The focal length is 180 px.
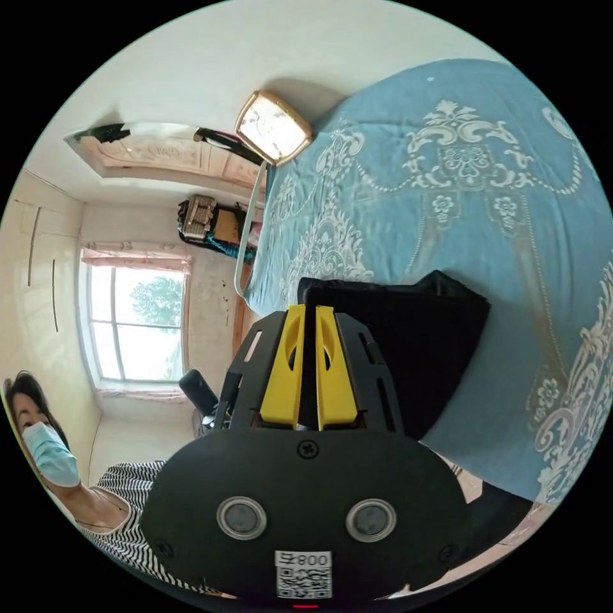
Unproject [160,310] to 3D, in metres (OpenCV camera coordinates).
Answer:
(-2.903, -0.041, 2.797)

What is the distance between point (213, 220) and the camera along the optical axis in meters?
2.12

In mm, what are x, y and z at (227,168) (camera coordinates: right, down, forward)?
(-831, -1459, 1365)

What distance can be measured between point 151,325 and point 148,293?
0.68 m

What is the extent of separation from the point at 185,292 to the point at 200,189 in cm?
190.8

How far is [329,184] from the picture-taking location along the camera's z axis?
1.795 ft

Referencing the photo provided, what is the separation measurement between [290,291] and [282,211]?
472mm

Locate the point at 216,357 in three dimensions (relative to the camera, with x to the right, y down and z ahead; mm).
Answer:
(-2005, 974, 3520)

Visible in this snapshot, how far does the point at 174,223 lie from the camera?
2374 millimetres

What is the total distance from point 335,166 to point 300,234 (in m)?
0.30

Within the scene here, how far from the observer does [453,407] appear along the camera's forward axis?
216 millimetres

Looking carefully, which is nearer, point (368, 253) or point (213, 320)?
point (368, 253)

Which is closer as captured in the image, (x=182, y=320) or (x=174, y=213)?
(x=174, y=213)

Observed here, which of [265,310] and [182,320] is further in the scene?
[182,320]

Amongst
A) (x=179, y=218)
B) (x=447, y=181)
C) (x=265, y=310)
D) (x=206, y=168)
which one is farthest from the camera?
(x=179, y=218)

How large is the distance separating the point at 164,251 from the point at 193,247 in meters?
0.53

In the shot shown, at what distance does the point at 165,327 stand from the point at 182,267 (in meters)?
1.33

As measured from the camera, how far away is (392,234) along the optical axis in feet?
1.18

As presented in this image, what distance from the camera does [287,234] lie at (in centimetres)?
78.5

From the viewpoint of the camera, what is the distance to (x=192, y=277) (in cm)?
287.6

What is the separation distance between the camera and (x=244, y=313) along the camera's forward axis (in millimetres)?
3479

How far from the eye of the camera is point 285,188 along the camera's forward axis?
33.62 inches

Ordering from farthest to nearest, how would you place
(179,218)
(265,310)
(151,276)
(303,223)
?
1. (151,276)
2. (179,218)
3. (265,310)
4. (303,223)
